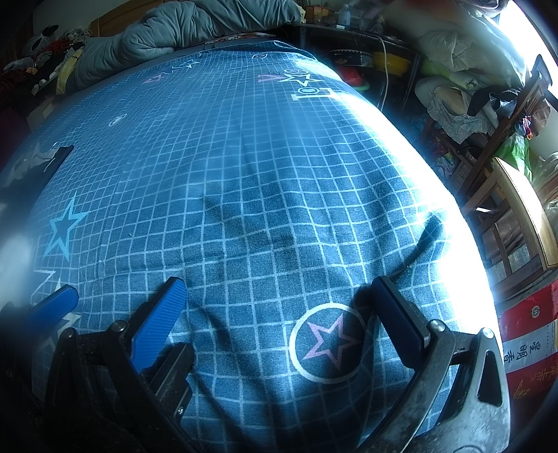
measured depth of the point at (149, 70) (millimetres): 626
